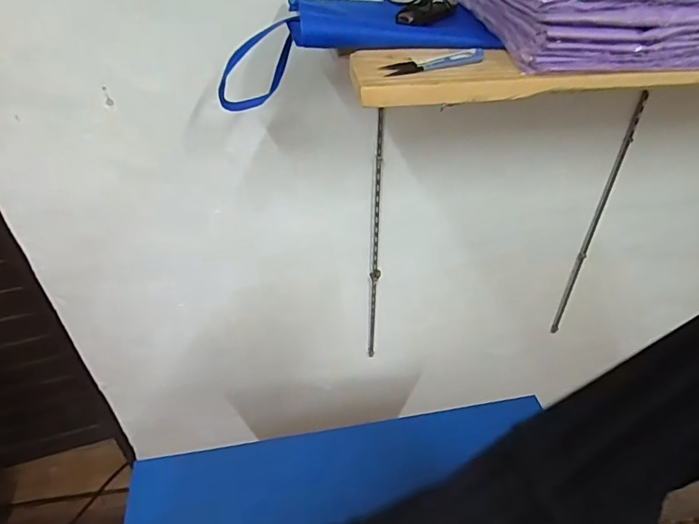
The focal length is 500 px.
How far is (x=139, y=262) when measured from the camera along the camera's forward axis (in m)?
1.051

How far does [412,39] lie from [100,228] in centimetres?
70.1

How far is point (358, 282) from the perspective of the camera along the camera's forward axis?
1144 millimetres

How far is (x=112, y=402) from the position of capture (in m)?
1.273

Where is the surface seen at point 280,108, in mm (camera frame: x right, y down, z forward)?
(-116, -258, 849)

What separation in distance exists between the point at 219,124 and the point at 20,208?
39.7cm

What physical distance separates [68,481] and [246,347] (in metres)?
0.816

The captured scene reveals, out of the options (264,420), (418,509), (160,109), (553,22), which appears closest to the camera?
(418,509)

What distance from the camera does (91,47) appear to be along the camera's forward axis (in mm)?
755

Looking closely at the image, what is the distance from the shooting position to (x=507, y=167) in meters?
1.177

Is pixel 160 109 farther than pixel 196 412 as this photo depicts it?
No

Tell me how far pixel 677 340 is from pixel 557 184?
38.30 inches

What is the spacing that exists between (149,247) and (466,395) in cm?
98.2

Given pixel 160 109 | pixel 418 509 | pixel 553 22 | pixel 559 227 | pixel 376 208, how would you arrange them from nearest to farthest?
pixel 418 509, pixel 553 22, pixel 160 109, pixel 376 208, pixel 559 227

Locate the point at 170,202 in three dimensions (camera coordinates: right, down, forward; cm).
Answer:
(-34.1, -11.2, 96.0)

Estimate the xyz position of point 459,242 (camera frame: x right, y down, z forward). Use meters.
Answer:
(0.290, -0.052, 1.327)

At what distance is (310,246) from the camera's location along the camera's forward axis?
107.3 cm

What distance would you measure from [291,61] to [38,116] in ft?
1.355

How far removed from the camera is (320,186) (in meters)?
0.952

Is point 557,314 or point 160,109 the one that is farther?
point 557,314

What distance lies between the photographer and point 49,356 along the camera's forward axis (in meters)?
1.538

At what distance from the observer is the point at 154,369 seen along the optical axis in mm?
1249
